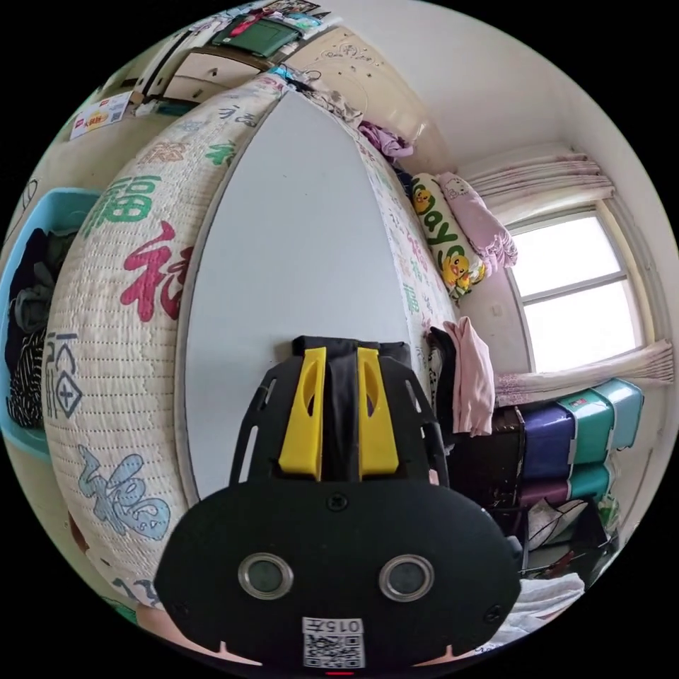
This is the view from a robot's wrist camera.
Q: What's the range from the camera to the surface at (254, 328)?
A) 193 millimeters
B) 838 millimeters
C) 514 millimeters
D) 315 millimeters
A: A)
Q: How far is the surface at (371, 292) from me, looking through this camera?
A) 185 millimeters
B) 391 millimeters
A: B)
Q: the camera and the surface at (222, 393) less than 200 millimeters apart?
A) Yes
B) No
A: A)
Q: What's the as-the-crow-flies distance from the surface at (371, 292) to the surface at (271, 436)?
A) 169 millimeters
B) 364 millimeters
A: B)
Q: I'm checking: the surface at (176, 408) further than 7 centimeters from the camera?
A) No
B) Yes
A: B)
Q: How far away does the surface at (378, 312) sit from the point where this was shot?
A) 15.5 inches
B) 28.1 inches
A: A)
